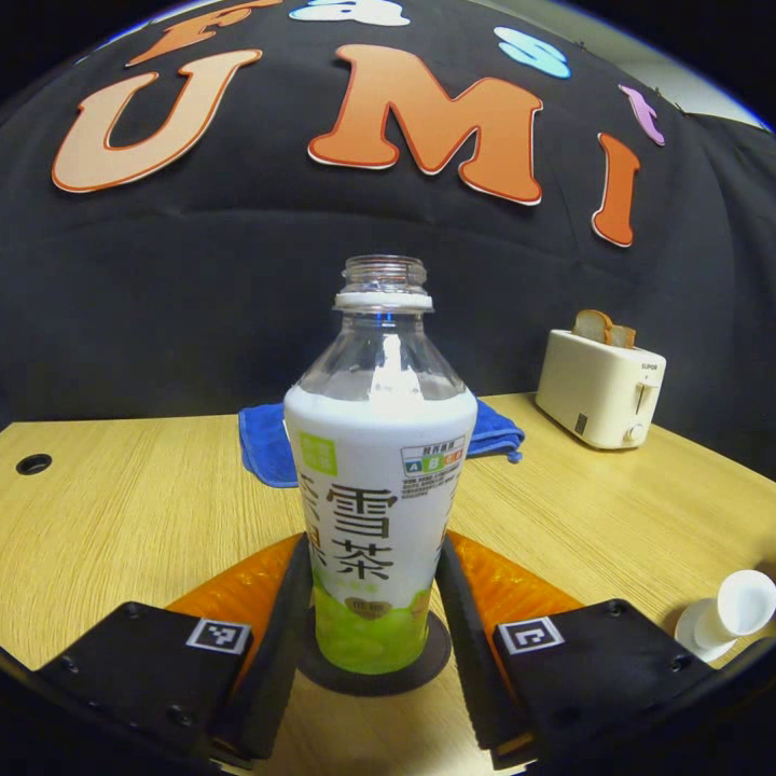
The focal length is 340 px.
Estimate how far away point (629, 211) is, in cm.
47.6
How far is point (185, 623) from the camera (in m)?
0.061
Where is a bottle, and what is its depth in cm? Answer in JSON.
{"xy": [378, 402], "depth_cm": 8.5}
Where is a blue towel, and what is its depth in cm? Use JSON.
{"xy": [268, 459], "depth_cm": 34.7}
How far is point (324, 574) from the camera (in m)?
0.109
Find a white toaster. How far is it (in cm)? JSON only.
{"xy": [599, 378], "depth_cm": 38.3}
